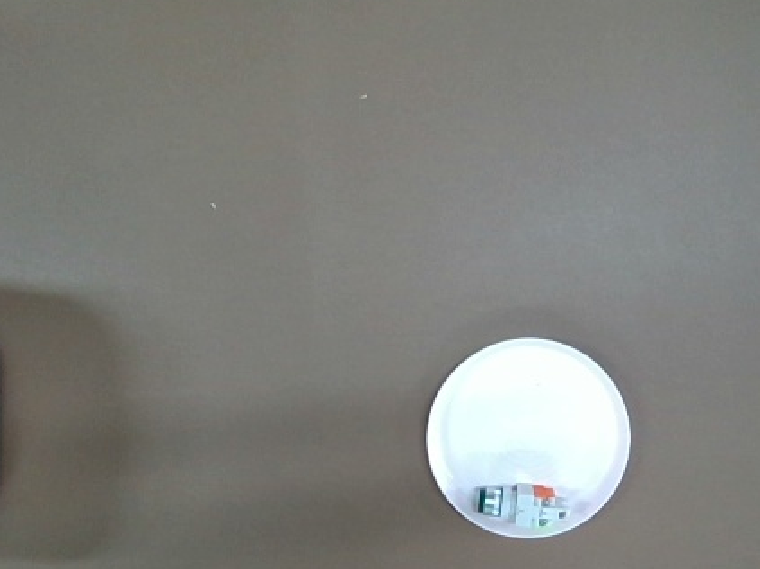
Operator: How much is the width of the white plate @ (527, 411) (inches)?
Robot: approximately 7.2 inches
